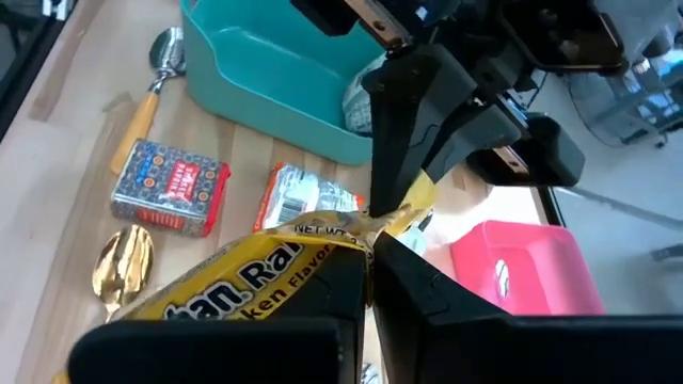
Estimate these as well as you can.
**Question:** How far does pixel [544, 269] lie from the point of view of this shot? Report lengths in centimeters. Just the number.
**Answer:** 53

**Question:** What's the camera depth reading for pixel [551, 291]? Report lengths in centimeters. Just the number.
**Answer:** 52

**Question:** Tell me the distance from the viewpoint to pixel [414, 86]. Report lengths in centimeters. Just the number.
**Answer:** 16

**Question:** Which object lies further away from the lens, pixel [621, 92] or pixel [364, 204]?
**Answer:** pixel [621, 92]

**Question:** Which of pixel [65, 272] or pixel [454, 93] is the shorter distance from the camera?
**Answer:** pixel [454, 93]

